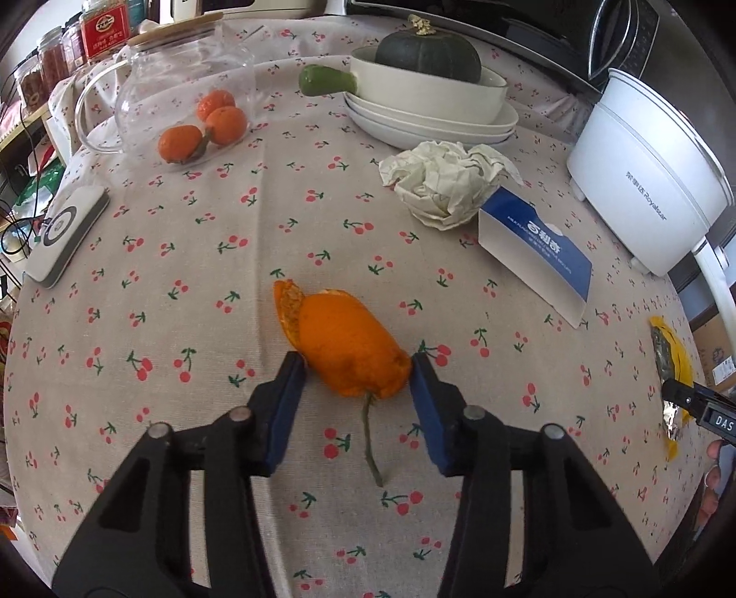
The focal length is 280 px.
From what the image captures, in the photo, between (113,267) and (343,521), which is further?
(113,267)

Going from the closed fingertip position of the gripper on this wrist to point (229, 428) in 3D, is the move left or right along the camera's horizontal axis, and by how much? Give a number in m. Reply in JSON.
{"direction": "left", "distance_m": 0.036}

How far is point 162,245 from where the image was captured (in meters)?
0.15

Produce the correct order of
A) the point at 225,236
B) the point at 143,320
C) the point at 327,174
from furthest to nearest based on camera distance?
1. the point at 327,174
2. the point at 225,236
3. the point at 143,320

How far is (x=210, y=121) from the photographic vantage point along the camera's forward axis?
0.613 ft

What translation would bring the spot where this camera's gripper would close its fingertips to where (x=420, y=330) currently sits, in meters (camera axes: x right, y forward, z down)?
(0.033, 0.010, -0.014)

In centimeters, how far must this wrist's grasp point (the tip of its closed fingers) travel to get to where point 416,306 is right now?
4.5

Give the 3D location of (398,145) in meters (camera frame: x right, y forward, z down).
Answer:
(0.035, 0.209, -0.119)

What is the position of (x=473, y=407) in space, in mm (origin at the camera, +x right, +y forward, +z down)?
(37, 78, 37)

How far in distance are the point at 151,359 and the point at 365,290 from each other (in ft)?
0.39

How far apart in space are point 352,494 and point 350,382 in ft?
0.16

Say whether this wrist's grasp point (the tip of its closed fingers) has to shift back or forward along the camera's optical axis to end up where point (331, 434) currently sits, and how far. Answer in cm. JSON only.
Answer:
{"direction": "back", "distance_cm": 2.1}

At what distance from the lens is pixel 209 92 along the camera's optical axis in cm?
22.2

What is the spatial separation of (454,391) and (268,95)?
0.33 meters

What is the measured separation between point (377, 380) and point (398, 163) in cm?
15.1

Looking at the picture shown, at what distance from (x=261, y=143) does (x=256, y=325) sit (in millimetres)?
165

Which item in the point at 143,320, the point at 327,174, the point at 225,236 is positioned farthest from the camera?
the point at 327,174

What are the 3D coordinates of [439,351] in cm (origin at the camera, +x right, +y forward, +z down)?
(4.2, 13.5, 3.1)

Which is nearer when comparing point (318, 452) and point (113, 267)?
point (318, 452)

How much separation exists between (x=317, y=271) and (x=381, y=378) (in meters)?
0.07

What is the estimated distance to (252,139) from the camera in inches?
8.30

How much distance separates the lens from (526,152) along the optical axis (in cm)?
27.5

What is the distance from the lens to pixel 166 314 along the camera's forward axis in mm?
125

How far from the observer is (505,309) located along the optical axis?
0.504ft

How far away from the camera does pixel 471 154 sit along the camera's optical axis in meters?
0.16

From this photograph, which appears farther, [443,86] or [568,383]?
[443,86]

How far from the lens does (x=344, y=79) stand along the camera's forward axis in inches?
7.35
